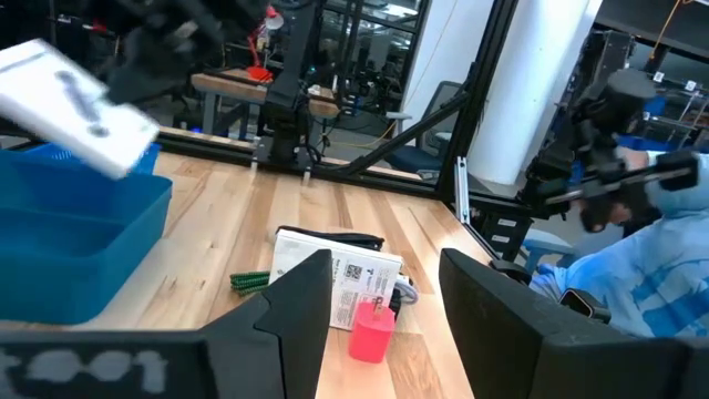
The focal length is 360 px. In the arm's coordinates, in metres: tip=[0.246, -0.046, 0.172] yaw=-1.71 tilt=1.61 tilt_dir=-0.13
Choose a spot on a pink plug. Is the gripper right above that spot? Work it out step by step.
Pink plug: pixel (372, 327)
Spot straight below the gripper: below the picture
Error right in the picture ≈ 0.037 m
Error up in the picture ≈ 0.165 m
Picture right, in the arm's axes = (cos(yaw), sin(yaw)) = (cos(-1.71), sin(-1.71)) = (-0.139, -0.990)
Picture up, in the arm's axes = (-sin(yaw), cos(yaw)) = (0.990, -0.139)
Move = error right · picture right + error up · picture up = 0.037 · (-0.139, -0.990) + 0.165 · (0.990, -0.139) = (0.158, -0.060) m
Goal = tip + move = (0.246, -0.046) + (0.158, -0.060) = (0.404, -0.106) m
Length of the move = √(0.158² + (-0.060)²) = 0.169 m
Lined up (within 0.02 m)? 0.169 ≥ 0.02, so no
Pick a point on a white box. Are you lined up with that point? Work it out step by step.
White box: pixel (366, 267)
Spot straight below the gripper: below the picture
Error right in the picture ≈ 0.022 m
Error up in the picture ≈ 0.200 m
Picture right, in the arm's axes = (cos(yaw), sin(yaw)) = (cos(-1.71), sin(-1.71)) = (-0.139, -0.990)
Picture up, in the arm's axes = (-sin(yaw), cos(yaw)) = (0.990, -0.139)
Move = error right · picture right + error up · picture up = 0.022 · (-0.139, -0.990) + 0.200 · (0.990, -0.139) = (0.195, -0.050) m
Goal = tip + move = (0.246, -0.046) + (0.195, -0.050) = (0.441, -0.096) m
Length of the move = √(0.195² + (-0.050)²) = 0.201 m
Lined up (within 0.02 m)? 0.201 ≥ 0.02, so no
